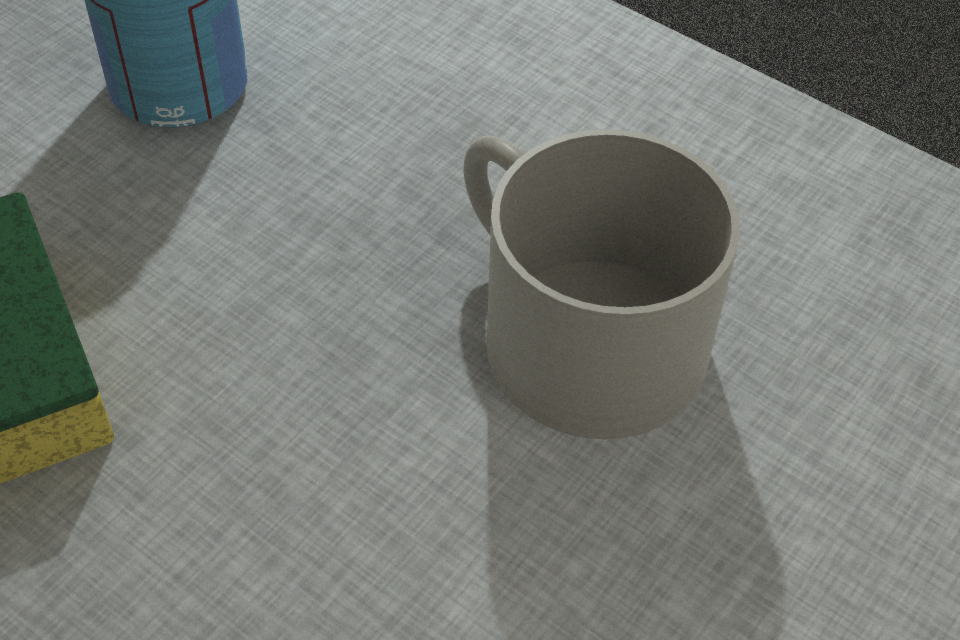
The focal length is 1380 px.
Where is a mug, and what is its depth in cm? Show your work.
Position in the image: (603, 252)
Edge pixels: (597, 130), (616, 437)
Size in pixels = sqrt((616 - 597)^2 + (437 - 130)^2) = 308 px
Real size: about 11.9 cm
Depth = focal length * real size / size in pixels = 1380 * 11.9 / 308 = 53.3 cm
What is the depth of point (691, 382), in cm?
53.6
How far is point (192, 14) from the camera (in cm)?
59.1
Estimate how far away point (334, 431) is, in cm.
54.0
